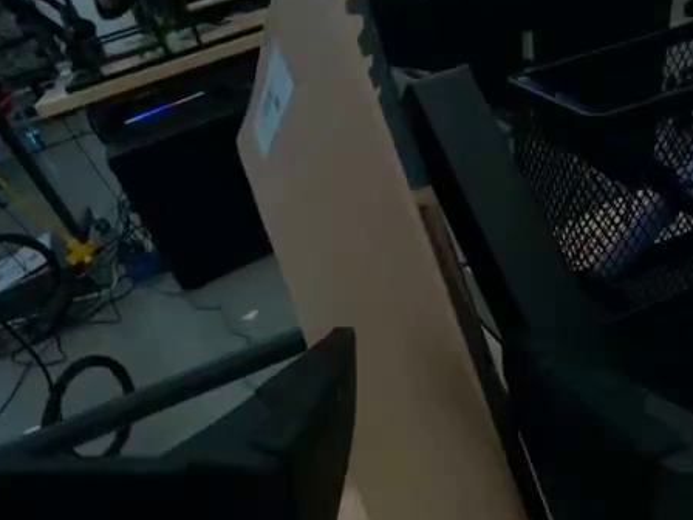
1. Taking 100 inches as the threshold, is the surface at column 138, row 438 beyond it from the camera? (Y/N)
N
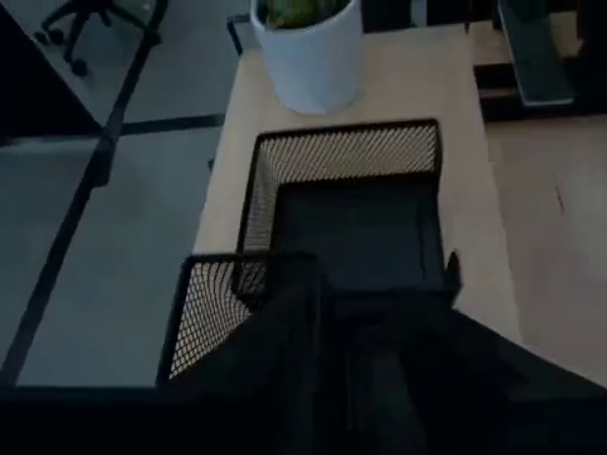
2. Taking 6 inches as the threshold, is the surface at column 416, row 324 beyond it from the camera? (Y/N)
N
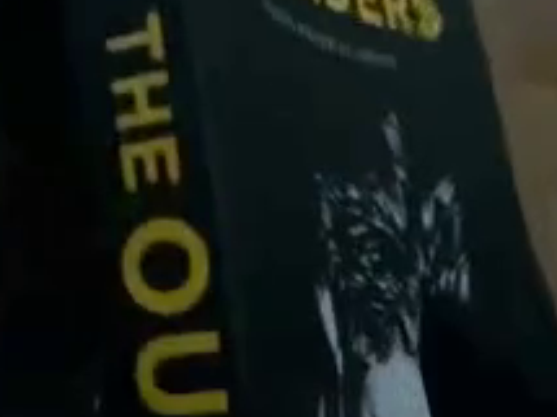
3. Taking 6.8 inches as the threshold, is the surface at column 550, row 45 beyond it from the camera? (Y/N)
Y
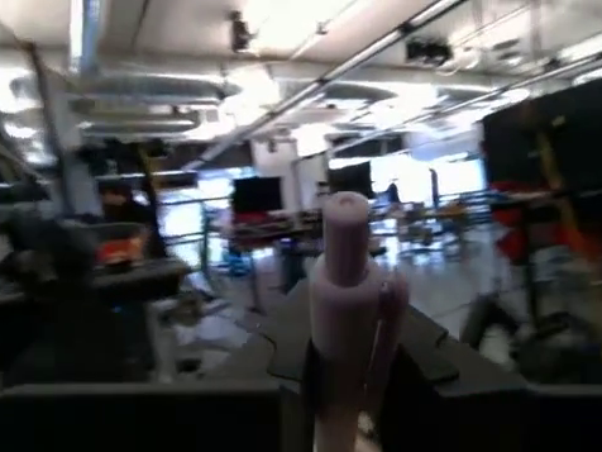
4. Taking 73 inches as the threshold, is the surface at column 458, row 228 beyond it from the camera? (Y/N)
Y
